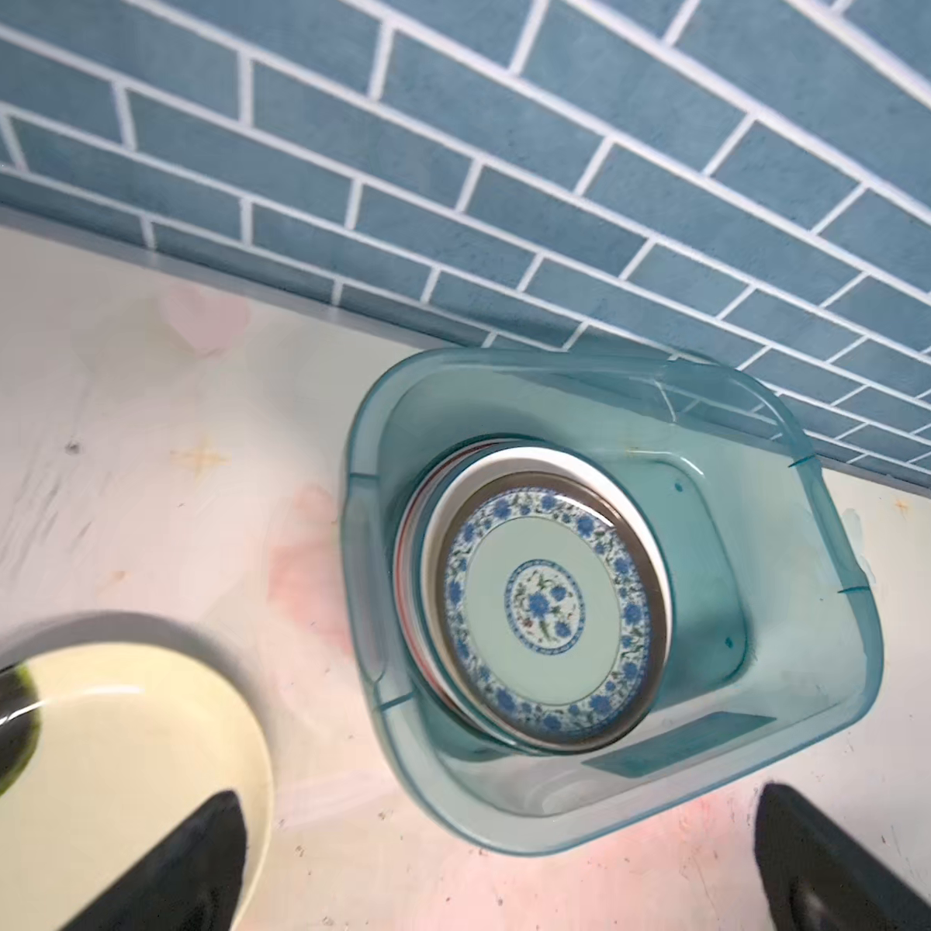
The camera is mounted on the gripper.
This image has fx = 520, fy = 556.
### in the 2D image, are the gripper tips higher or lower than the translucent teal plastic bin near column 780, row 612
In the 2D image, the gripper tips appear lower than the translucent teal plastic bin near column 780, row 612.

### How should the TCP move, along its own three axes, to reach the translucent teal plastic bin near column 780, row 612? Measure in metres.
The gripper should go 0.245 meters right, 0.200 meters down and 0.301 meters forward.

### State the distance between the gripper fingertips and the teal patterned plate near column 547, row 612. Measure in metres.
Something like 0.227 meters.

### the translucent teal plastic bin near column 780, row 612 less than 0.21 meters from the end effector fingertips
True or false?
false

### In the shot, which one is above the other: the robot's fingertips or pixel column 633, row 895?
In the shot, the robot's fingertips are above pixel column 633, row 895.

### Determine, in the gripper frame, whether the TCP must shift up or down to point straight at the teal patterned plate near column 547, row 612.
In the gripper's frame, the vertical direction toward the teal patterned plate near column 547, row 612 is down.

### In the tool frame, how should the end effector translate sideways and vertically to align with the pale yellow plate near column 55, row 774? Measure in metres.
The in-plane displacement from the gripper axis to the pale yellow plate near column 55, row 774 amounts to 0.202 meters left and 0.122 meters down.

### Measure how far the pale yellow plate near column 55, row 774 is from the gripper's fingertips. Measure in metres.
I estimate 0.255 meters.

